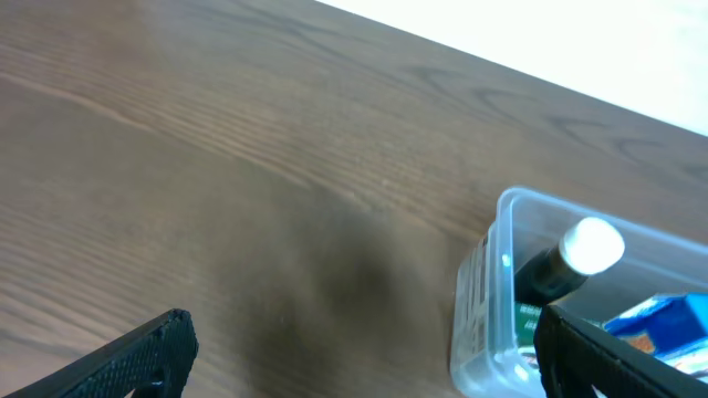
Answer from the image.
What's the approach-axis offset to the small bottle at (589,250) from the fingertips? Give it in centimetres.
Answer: 11.1
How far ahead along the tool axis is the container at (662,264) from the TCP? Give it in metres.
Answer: 0.150
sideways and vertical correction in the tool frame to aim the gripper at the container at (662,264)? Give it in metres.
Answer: right 0.232 / down 0.090
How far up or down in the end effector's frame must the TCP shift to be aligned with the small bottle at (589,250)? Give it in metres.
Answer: down 0.051
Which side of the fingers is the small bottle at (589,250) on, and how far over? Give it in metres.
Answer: right 0.142
